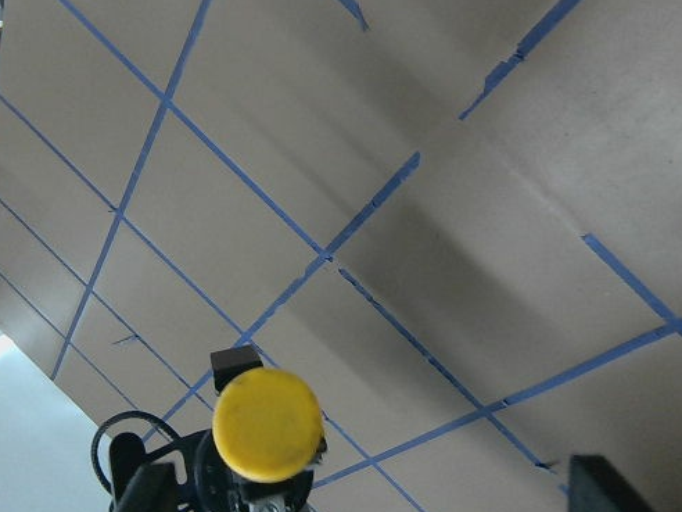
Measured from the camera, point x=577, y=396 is 619 mm away.
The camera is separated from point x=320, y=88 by 572 mm.
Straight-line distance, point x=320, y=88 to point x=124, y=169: 350 mm.
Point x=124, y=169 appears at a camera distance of 806 mm.
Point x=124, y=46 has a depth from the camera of 677 mm.
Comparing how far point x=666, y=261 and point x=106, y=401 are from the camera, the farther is point x=106, y=401.
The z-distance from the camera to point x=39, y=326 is 1268 mm.
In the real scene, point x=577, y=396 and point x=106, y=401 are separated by 990 mm, point to point.
